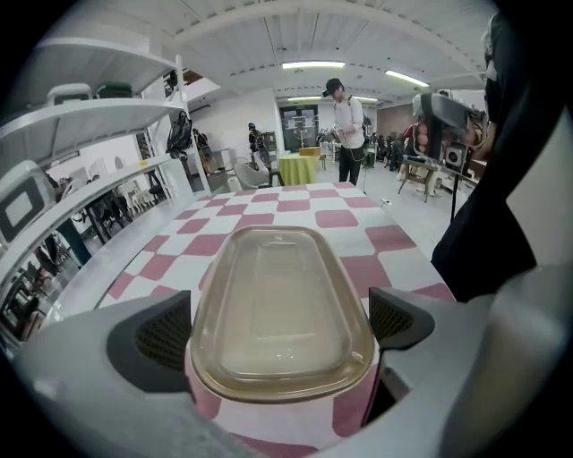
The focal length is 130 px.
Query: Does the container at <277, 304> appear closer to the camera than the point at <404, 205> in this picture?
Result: yes
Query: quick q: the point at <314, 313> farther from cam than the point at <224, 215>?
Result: no
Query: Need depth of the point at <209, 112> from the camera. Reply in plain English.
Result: The camera is 151.7 inches from the point at <209, 112>.
